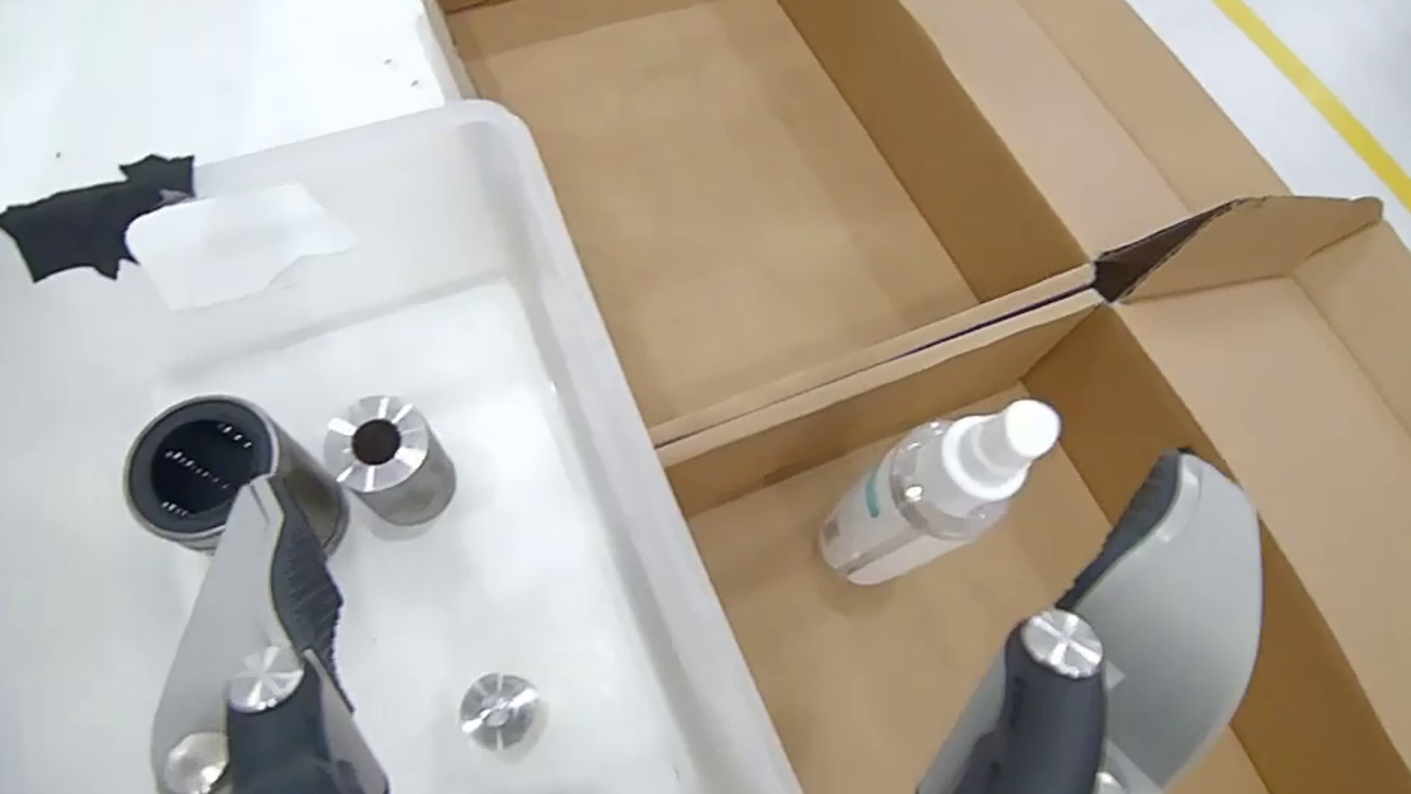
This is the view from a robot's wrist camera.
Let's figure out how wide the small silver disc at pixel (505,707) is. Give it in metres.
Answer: 0.027 metres
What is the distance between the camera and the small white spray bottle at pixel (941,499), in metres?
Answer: 0.215 metres
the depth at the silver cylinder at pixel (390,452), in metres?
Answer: 0.270 metres
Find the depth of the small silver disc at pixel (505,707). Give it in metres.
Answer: 0.235 metres
